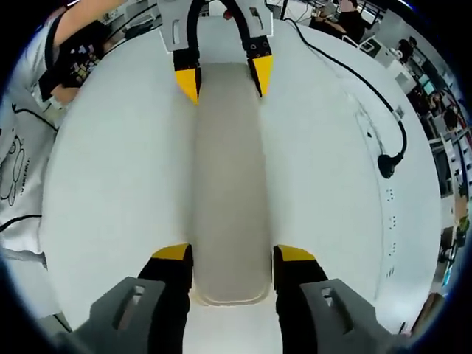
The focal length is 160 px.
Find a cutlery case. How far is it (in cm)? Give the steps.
Pixel: (227, 184)
Edge pixels: (193, 185), (265, 181)
Apparent size = sqrt((265 - 193)**2 + (185 - 181)**2) = 72 px
Actual size ~ 5.0 cm
Distance from the camera = focal length * actual size / apparent size = 160 * 5.0 / 72 = 11.1 cm
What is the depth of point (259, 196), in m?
0.103
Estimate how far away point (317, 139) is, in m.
0.154
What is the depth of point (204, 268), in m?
0.086
